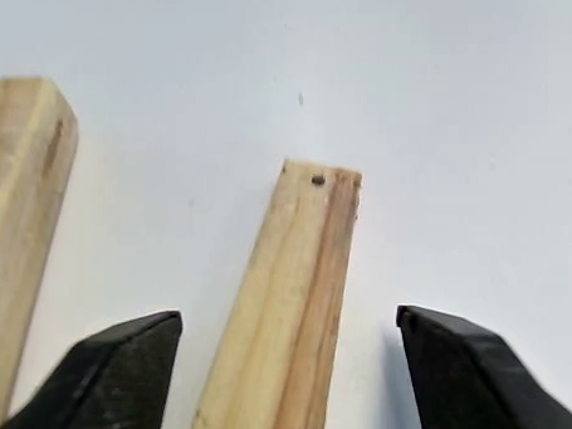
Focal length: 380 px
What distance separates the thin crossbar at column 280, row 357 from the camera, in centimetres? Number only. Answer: 8.2
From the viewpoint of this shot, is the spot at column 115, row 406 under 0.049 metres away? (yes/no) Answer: No.
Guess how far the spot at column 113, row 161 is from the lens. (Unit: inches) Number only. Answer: 5.6
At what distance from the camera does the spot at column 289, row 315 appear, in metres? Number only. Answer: 0.089
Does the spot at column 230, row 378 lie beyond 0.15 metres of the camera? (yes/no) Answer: No.
